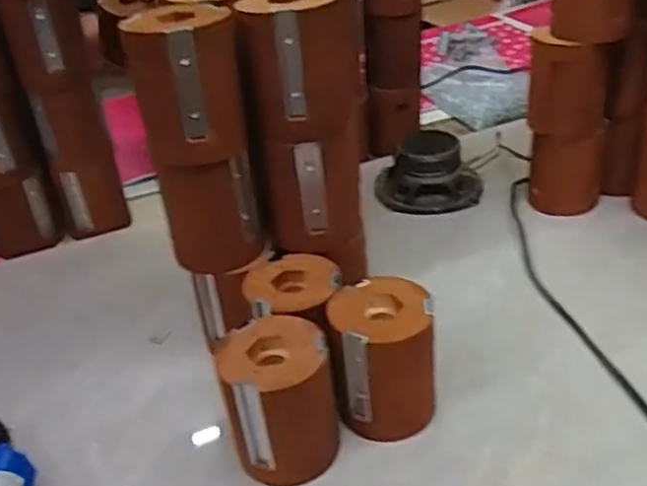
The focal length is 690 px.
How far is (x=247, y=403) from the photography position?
466 mm

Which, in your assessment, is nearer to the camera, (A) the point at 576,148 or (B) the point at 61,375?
(B) the point at 61,375

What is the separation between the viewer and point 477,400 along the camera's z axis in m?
0.542

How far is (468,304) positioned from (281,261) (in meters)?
0.193

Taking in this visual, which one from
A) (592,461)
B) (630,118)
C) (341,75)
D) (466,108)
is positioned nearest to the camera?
(592,461)

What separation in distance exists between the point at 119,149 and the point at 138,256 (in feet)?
0.479

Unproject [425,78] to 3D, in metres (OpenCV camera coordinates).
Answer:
(0.170, -0.273, 1.145)

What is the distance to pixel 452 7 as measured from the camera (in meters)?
1.983

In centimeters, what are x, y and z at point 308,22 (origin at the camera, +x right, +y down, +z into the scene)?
(-1.1, -15.7, 48.9)

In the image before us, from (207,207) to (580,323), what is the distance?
355 millimetres

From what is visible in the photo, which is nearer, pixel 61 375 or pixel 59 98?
pixel 61 375

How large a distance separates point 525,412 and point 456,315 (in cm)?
12.6

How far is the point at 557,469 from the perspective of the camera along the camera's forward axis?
0.484m

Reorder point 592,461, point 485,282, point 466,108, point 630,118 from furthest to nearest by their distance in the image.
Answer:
1. point 466,108
2. point 630,118
3. point 485,282
4. point 592,461

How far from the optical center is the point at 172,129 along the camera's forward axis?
511 mm

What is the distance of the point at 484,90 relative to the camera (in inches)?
42.51

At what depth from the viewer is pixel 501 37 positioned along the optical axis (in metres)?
1.301

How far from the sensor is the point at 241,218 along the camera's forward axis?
560 millimetres

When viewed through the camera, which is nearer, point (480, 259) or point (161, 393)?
point (161, 393)

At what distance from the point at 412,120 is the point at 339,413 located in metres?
0.543

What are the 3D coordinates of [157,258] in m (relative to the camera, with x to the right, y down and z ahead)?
(-0.196, 0.019, 0.805)

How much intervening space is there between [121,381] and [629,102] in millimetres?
599

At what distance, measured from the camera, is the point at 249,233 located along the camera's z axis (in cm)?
57.1
